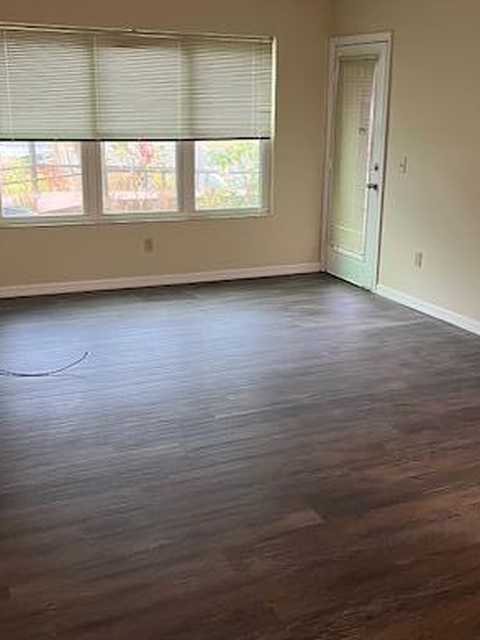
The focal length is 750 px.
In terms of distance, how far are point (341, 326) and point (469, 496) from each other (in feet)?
7.92

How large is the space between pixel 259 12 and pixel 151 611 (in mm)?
5249

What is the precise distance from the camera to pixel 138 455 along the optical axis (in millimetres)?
3460

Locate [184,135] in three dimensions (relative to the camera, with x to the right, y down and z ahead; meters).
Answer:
(-0.47, -1.56, 6.34)

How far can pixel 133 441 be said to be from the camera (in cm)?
360

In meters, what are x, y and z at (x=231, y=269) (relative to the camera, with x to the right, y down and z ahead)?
(-0.07, -0.46, 6.82)

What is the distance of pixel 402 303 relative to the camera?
19.9ft

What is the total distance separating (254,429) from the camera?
12.3 ft

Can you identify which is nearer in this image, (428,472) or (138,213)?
(428,472)

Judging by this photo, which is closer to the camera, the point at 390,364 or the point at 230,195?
the point at 390,364

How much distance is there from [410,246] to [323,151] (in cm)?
147

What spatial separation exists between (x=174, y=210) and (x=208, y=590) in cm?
442

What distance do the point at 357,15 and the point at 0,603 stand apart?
540 cm

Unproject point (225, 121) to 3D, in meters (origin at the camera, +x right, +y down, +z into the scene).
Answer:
(-0.13, -1.71, 6.46)

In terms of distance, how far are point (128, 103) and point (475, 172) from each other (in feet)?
9.16

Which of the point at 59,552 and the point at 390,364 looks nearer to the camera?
the point at 59,552

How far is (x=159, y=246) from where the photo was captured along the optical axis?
650cm

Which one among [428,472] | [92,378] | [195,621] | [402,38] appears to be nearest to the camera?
[195,621]

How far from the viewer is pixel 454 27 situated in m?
5.20

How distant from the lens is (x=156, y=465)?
3373mm

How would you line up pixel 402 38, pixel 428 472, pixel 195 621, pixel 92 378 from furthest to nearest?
pixel 402 38 → pixel 92 378 → pixel 428 472 → pixel 195 621

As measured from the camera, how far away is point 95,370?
14.7 feet

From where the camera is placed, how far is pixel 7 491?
3.14m
